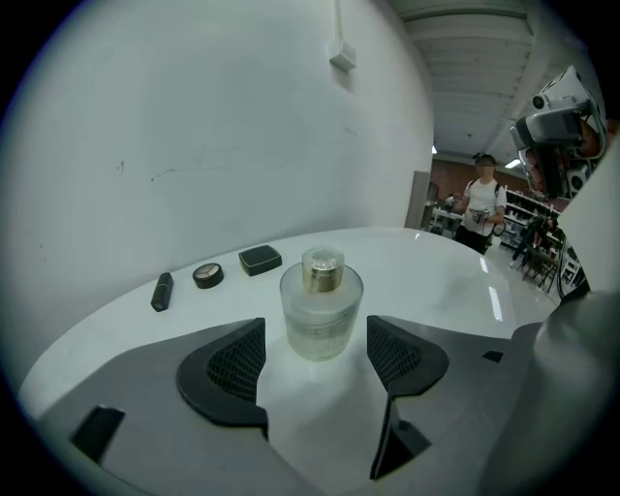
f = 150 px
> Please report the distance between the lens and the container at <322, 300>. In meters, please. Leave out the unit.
0.088
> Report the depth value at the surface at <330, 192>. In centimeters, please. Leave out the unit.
45.6
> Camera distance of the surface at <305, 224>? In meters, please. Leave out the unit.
0.435
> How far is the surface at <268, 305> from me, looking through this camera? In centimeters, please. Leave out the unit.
17.1
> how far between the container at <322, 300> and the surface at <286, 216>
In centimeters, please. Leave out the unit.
32.3
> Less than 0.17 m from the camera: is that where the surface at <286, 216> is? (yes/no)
No.
